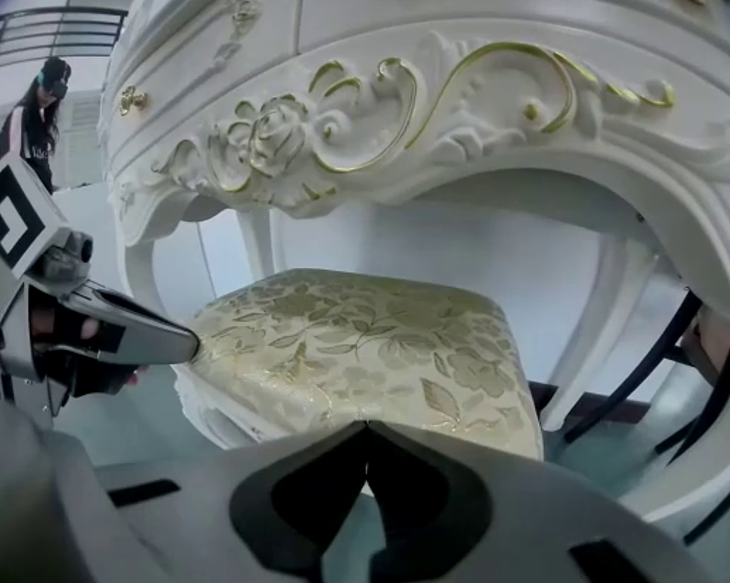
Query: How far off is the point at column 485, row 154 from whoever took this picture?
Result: The point at column 485, row 154 sits about 6.6 cm away.
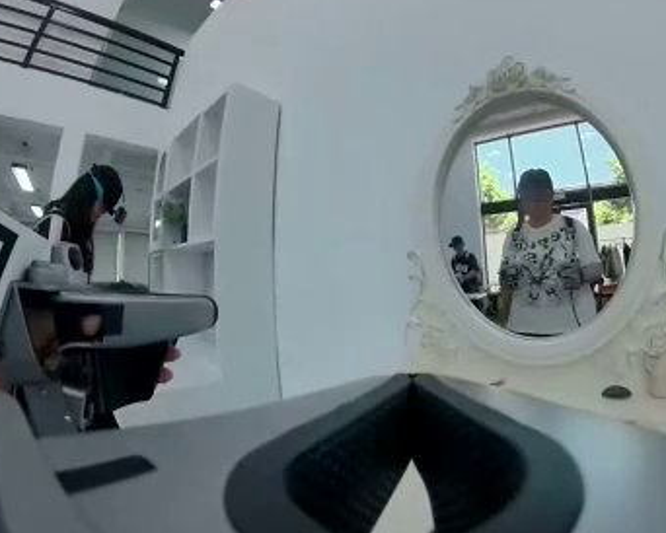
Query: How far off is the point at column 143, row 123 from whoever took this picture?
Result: The point at column 143, row 123 sits about 278.3 cm away.
